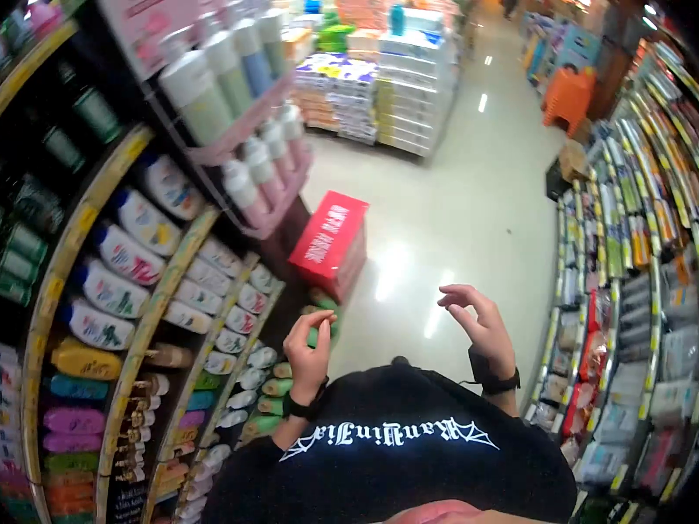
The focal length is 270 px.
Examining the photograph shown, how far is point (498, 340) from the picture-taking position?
1.031 ft

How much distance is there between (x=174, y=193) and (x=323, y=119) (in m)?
1.566

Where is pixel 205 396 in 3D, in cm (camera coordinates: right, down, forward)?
(-58.5, 55.6, 87.9)

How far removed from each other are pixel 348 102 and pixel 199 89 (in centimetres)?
147.9

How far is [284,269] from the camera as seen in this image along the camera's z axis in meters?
1.111

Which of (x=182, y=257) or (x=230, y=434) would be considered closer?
(x=182, y=257)

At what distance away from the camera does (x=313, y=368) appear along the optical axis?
34.6 centimetres

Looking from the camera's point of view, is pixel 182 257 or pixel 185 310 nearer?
pixel 182 257

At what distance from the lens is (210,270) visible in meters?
0.675

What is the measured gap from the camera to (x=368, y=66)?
1394 millimetres

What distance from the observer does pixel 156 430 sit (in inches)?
23.40

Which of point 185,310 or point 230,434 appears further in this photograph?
point 230,434

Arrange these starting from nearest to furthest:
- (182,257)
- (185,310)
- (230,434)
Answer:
(182,257)
(185,310)
(230,434)

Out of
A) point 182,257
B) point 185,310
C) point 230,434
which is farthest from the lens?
point 230,434

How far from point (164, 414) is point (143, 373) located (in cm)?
18.4

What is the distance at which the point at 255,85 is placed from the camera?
429 mm

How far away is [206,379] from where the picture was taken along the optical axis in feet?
2.812

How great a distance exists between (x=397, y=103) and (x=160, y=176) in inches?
58.75

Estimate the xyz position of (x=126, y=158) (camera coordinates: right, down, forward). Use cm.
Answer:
(-36.3, -17.1, 29.9)

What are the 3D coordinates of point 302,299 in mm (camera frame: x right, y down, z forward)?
(-223, 176, 1252)

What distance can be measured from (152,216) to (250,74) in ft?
1.156

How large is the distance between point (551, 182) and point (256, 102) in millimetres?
2131

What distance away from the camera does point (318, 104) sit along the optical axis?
1.634 m
